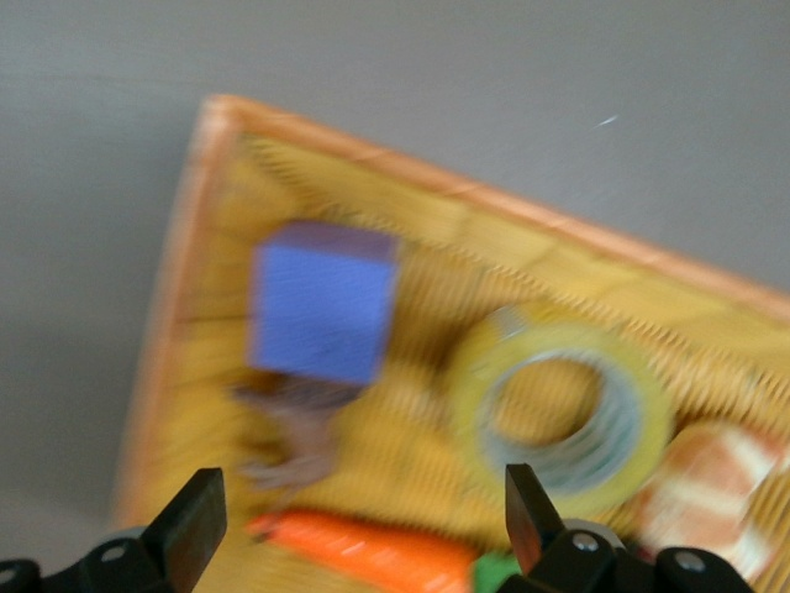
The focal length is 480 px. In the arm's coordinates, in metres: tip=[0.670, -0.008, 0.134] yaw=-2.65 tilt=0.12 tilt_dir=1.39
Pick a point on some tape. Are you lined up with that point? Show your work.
Tape: at (590, 470)
Going straight down, the gripper lands at: (393, 355)
Gap right in the image ≈ 0.109 m
Gap up in the image ≈ -0.051 m
Image right, in the arm's axes = (cos(yaw), sin(yaw)) = (cos(-2.65), sin(-2.65)) = (-0.882, -0.472)
Image up, in the arm's axes = (-sin(yaw), cos(yaw)) = (0.472, -0.882)
Move = gap right × image right + gap up × image up = 0.109 × (-0.882, -0.472) + (-0.051) × (0.472, -0.882) = (-0.120, -0.006) m
Target = tip + move = (0.670, -0.008) + (-0.120, -0.006) = (0.550, -0.014) m
Distance to move = √((-0.120)² + (-0.006)²) = 0.120 m
Lined up (within 0.02 m)? 0.120 ≥ 0.02, so no
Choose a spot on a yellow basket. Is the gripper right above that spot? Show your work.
Yellow basket: at (482, 250)
Going straight down, the gripper lands at: (393, 355)
Gap right in the image ≈ 0.049 m
Gap up in the image ≈ 0.064 m
Image right, in the arm's axes = (cos(yaw), sin(yaw)) = (cos(-2.65), sin(-2.65)) = (-0.882, -0.472)
Image up, in the arm's axes = (-sin(yaw), cos(yaw)) = (0.472, -0.882)
Move = gap right × image right + gap up × image up = 0.049 × (-0.882, -0.472) + 0.064 × (0.472, -0.882) = (-0.013, -0.080) m
Target = tip + move = (0.670, -0.008) + (-0.013, -0.080) = (0.657, -0.088) m
Distance to move = √((-0.013)² + (-0.080)²) = 0.081 m
Lined up (within 0.02 m)? 0.081 ≥ 0.02, so no
